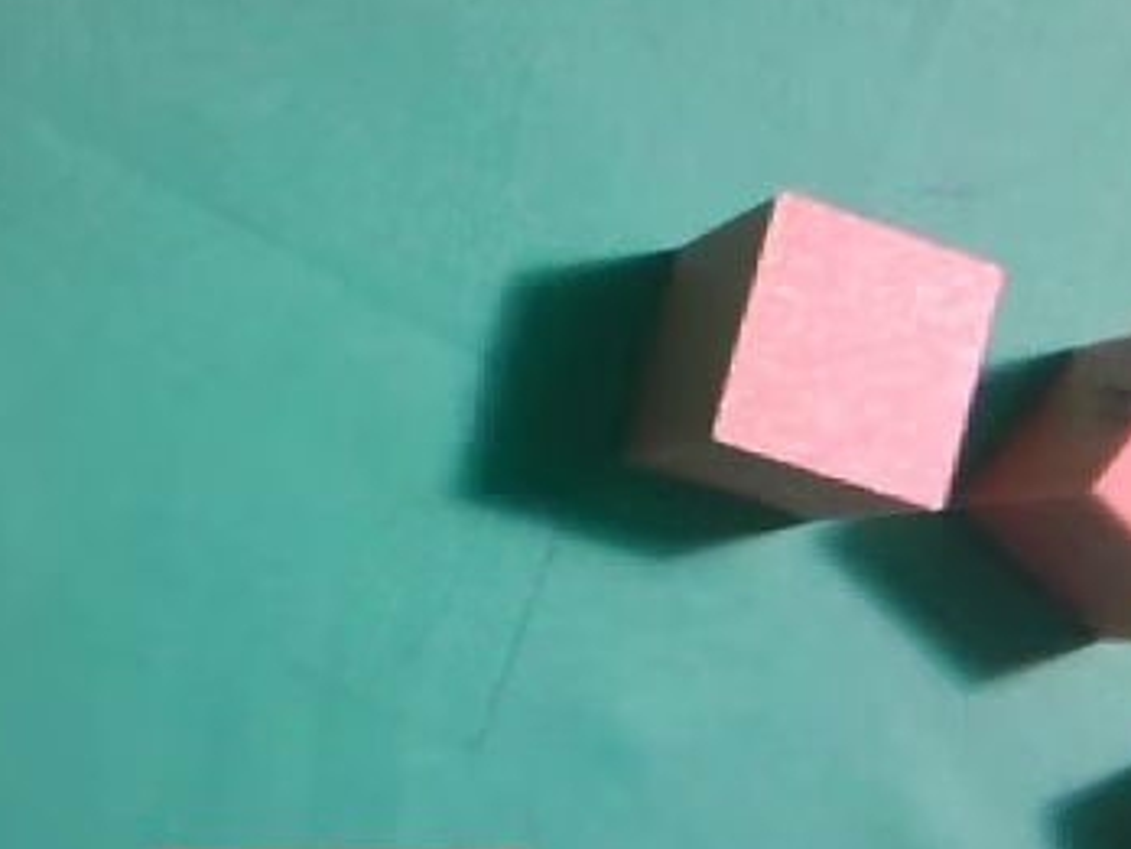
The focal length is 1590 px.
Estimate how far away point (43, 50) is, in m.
0.20
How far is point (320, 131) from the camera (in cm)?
20.9
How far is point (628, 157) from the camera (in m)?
0.22
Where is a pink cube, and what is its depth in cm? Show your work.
Position in the image: (823, 333)
Endpoints: (664, 319), (969, 398)
Span in the image = √((969 − 664)² + (398 − 319)²) = 315 px
Real span ≈ 3.9 cm
Distance from the camera = focal length × real span ÷ span in the image = 1590 × 3.9 ÷ 315 = 19.7 cm
